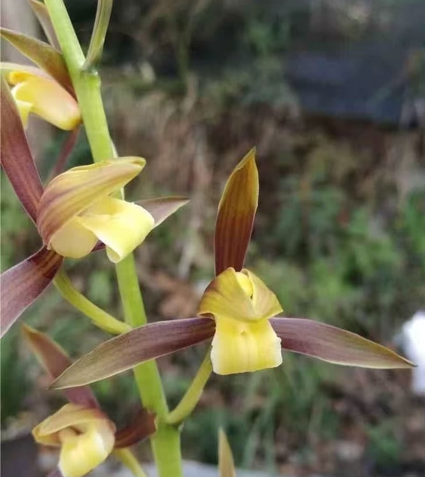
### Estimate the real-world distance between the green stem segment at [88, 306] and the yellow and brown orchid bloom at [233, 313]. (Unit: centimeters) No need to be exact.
~3 centimeters.

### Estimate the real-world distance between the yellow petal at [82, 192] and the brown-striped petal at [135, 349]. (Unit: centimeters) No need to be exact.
~3 centimeters.

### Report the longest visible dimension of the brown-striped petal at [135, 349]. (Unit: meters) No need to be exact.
~0.03 meters.

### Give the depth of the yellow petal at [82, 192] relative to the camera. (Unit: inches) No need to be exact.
~6 inches.

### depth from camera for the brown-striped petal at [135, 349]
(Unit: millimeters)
~157 millimeters.

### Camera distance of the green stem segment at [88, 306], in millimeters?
~168 millimeters.

